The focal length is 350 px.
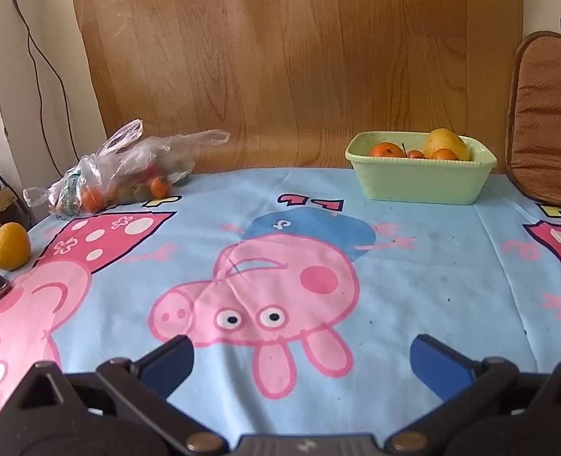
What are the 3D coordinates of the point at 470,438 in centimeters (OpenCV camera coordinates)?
(3.6, 4.0, 5.0)

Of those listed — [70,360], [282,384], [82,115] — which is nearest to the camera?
[282,384]

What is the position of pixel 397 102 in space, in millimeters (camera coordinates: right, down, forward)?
(171, -191, 473)

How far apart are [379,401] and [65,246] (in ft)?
1.375

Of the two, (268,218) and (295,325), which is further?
(268,218)

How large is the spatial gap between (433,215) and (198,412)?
28.1cm

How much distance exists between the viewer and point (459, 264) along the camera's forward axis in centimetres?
25.0

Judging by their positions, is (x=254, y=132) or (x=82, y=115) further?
(x=82, y=115)

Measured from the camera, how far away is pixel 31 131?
23.48 inches

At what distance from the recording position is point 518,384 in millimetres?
70

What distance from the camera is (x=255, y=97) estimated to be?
0.530 m

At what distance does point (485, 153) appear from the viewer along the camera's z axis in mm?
367

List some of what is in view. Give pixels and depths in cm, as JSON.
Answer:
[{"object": "wood-pattern sheet", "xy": [298, 41], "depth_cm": 45.8}, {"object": "yellow lemon", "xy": [445, 143], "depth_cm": 40.0}, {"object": "Peppa Pig cloth", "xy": [436, 273], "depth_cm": 24.6}, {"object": "loose lemon", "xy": [10, 246], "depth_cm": 35.3}, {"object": "pale green bowl", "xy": [420, 176], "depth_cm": 33.8}]

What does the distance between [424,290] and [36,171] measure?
2.555ft

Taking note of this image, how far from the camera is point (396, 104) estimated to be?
0.476 meters

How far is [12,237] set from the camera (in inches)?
14.10

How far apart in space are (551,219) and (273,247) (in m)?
0.300

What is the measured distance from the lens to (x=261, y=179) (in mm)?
482
